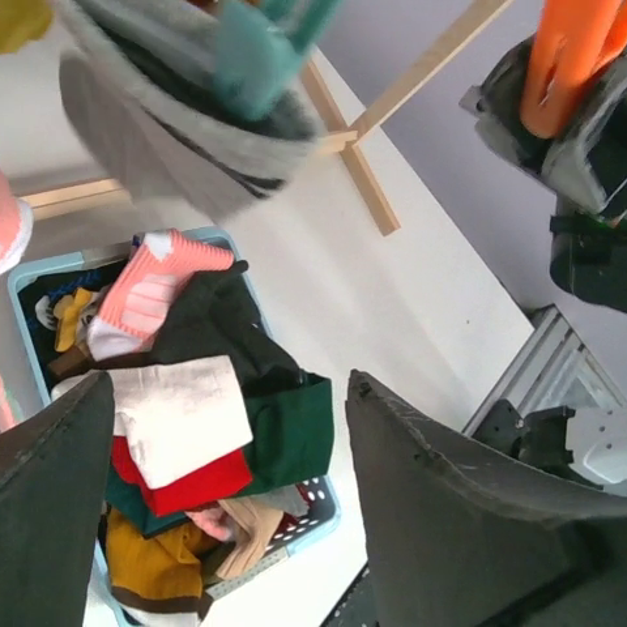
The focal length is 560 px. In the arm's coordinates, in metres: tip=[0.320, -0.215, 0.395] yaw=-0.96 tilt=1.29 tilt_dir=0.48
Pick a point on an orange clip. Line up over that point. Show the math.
Orange clip: pixel (585, 26)
Where the gripper would land: (50, 493)
Offset right in the image ≈ 0.068 m
Offset up in the image ≈ 0.083 m
Image right, in the arm's axes = (cos(yaw), sin(yaw)) = (cos(-0.96), sin(-0.96)) = (0.574, -0.819)
Image up, in the arm's axes = (-sin(yaw), cos(yaw)) = (0.819, 0.574)
Move = offset right × image right + offset up × image up = 0.068 × (0.574, -0.819) + 0.083 × (0.819, 0.574) = (0.107, -0.008) m
Target = tip + move = (0.320, -0.215) + (0.107, -0.008) = (0.427, -0.223) m
Distance to move = √(0.107² + (-0.008)²) = 0.107 m
Lined up before the move (within 0.02 m)? 0.107 ≥ 0.02, so no
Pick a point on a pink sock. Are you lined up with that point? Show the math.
Pink sock: pixel (170, 257)
Where the gripper would land: (50, 493)
Offset right in the image ≈ 0.059 m
Offset up in the image ≈ 0.178 m
Image right, in the arm's axes = (cos(yaw), sin(yaw)) = (cos(-0.96), sin(-0.96)) = (0.574, -0.819)
Image up, in the arm's axes = (-sin(yaw), cos(yaw)) = (0.819, 0.574)
Move = offset right × image right + offset up × image up = 0.059 × (0.574, -0.819) + 0.178 × (0.819, 0.574) = (0.180, 0.054) m
Target = tip + move = (0.320, -0.215) + (0.180, 0.054) = (0.500, -0.161) m
Distance to move = √(0.180² + 0.054²) = 0.188 m
Lined up (within 0.02 m)? 0.188 ≥ 0.02, so no
